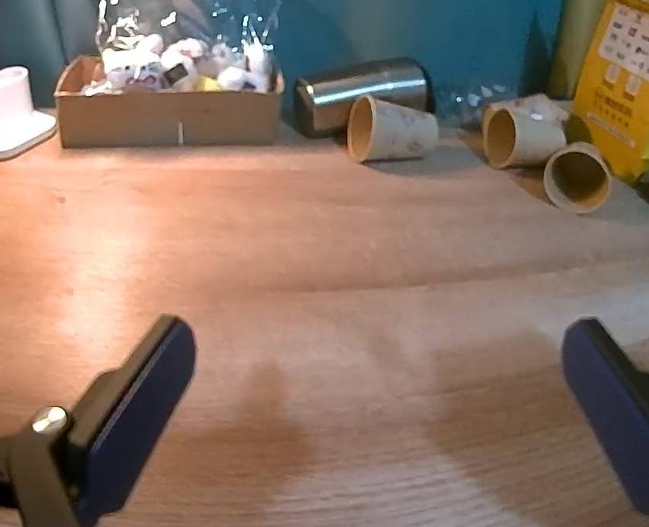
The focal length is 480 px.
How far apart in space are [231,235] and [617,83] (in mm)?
509

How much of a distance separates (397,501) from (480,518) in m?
0.04

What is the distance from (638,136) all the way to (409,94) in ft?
0.98

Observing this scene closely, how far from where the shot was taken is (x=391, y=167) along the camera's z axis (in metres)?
0.51

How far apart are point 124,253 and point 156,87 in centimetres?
19.8

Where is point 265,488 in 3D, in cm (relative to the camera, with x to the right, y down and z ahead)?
(-3.3, 11.8, 22.9)

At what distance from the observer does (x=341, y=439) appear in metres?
0.26

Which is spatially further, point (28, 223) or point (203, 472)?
point (28, 223)

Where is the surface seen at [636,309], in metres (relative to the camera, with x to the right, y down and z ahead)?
(0.266, 0.048, 0.348)

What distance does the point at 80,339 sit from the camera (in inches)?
11.30

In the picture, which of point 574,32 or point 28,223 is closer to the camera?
point 28,223

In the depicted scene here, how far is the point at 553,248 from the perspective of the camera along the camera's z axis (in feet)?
1.36

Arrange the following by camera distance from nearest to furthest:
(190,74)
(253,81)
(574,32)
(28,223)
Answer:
(28,223) < (190,74) < (253,81) < (574,32)

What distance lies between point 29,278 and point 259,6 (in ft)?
1.34

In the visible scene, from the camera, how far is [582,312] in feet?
1.14

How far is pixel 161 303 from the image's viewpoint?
32.3cm

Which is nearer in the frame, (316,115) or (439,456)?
(439,456)

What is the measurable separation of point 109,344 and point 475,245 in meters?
0.31

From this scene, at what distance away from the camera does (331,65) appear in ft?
1.96

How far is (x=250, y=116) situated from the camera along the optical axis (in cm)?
49.9

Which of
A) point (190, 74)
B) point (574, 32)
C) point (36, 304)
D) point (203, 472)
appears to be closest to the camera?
point (203, 472)

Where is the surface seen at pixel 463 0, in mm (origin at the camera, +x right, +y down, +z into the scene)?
(183, -351, 549)

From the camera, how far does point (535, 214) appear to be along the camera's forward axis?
460 millimetres
